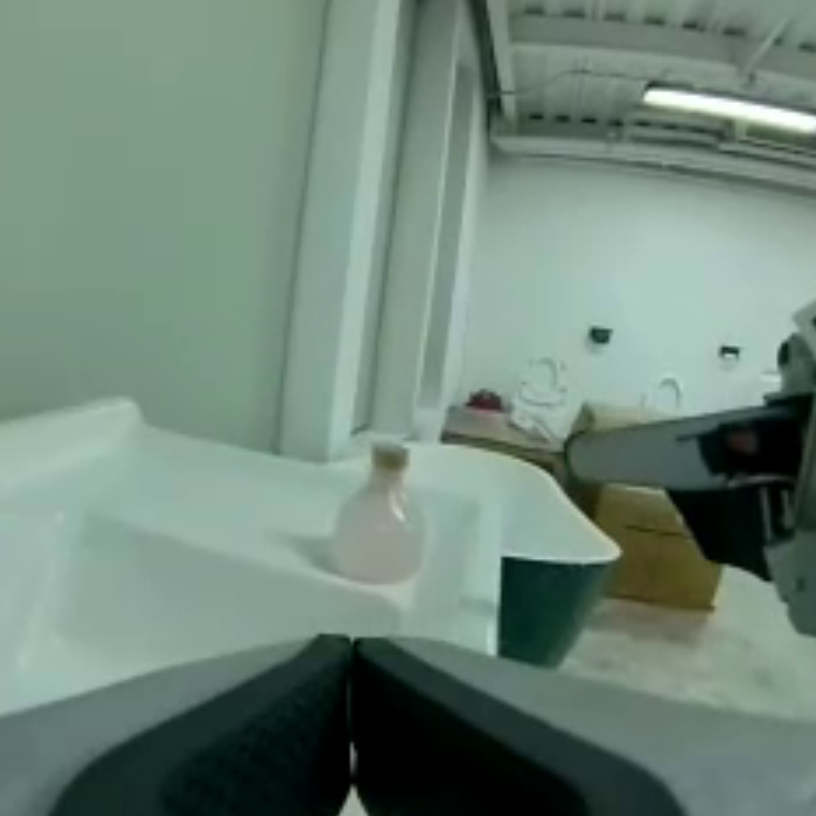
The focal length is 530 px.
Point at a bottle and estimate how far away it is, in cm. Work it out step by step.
Pixel: (379, 516)
Opposite edges: (373, 578), (390, 443)
Apparent size = √((390 - 373)² + (578 - 443)²) = 136 px
Real size ≈ 11.1 cm
Distance from the camera = focal length · real size / apparent size = 530 · 11.1 / 136 = 43.3 cm
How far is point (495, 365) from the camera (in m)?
4.184
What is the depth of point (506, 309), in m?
4.119
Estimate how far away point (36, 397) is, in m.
0.690
